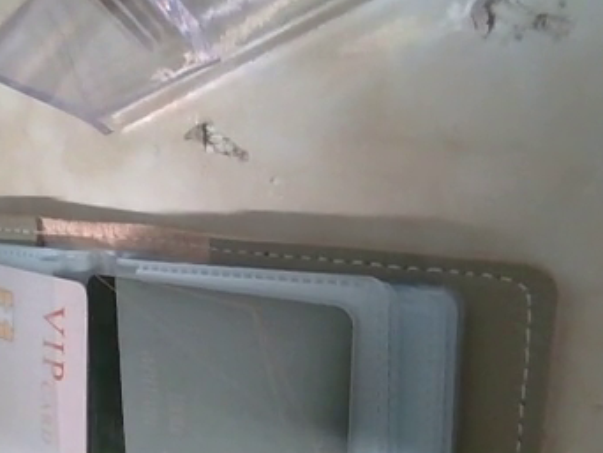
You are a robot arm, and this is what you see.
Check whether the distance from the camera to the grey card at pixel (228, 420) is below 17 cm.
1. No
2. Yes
2.
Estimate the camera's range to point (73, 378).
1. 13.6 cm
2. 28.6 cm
1.
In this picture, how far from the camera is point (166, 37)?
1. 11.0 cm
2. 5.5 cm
1.
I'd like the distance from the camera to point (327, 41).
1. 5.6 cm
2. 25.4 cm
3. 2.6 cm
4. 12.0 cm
4.
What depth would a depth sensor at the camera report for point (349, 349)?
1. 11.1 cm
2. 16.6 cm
1.
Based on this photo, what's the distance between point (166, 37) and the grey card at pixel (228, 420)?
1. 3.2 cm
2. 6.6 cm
2.
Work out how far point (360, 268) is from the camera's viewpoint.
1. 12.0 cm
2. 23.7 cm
1.
